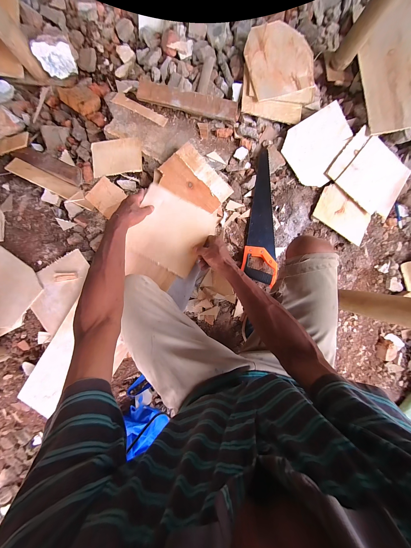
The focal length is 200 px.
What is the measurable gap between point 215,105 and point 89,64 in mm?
509

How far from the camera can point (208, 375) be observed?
1.454 feet

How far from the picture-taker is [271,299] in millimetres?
411

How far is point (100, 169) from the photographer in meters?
0.67

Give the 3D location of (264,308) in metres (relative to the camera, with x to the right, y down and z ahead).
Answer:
(0.116, 0.068, 0.395)

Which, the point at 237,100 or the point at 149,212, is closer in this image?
the point at 149,212

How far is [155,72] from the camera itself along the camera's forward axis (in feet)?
2.29

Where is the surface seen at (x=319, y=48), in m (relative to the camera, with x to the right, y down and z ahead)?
(0.422, -0.838, 0.740)

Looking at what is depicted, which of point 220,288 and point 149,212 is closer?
point 149,212

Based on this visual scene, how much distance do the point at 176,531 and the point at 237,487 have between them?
6.1cm

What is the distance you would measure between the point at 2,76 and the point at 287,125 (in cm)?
102.3

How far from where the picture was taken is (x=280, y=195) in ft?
2.28

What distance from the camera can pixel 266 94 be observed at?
661mm

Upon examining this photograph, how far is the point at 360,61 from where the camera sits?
68.5 centimetres

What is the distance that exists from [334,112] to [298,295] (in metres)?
0.67

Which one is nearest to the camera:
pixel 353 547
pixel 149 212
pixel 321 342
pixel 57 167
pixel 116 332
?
pixel 353 547

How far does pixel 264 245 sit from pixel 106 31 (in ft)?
3.12

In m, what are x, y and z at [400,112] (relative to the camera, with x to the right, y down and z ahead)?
(0.622, -0.516, 0.637)

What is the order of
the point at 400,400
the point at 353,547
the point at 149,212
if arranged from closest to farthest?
the point at 353,547 < the point at 149,212 < the point at 400,400

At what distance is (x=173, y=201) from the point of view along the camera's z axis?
54.8cm

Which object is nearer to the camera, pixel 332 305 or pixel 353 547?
pixel 353 547

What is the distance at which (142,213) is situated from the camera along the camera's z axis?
19.73 inches

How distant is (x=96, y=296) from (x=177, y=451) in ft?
0.85
